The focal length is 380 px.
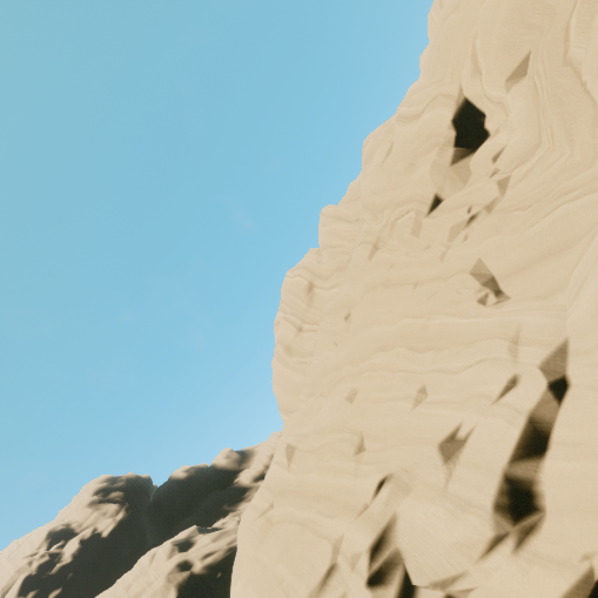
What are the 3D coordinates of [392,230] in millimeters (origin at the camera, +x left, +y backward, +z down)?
(-4612, -18522, -3272)

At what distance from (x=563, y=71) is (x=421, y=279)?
26.3ft

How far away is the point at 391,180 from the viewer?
19117mm

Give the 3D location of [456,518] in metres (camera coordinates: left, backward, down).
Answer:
(-3.67, -8.49, 5.12)

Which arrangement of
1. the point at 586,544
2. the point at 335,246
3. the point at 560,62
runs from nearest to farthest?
the point at 586,544 → the point at 560,62 → the point at 335,246

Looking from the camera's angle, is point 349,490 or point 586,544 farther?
point 349,490

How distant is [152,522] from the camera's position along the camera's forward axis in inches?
2845

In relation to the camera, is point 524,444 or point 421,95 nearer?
point 524,444

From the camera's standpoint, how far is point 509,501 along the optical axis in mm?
8367

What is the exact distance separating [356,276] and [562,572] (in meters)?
14.7

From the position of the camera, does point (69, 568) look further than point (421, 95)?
Yes

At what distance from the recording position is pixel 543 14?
12.3 meters

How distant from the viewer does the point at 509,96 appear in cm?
1503

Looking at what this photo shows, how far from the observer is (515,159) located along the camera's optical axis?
1505cm

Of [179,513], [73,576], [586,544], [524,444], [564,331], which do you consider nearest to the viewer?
[586,544]

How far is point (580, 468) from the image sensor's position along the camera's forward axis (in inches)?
315

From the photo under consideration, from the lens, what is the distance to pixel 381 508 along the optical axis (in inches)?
370

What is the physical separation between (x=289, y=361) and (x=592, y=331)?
17.3 metres

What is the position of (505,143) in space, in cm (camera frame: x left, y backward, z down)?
(-850, -1573, -631)

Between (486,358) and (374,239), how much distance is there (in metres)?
10.5

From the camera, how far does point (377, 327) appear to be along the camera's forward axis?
16084 mm

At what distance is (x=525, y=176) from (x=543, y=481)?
35.5 ft

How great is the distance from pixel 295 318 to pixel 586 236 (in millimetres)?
17253
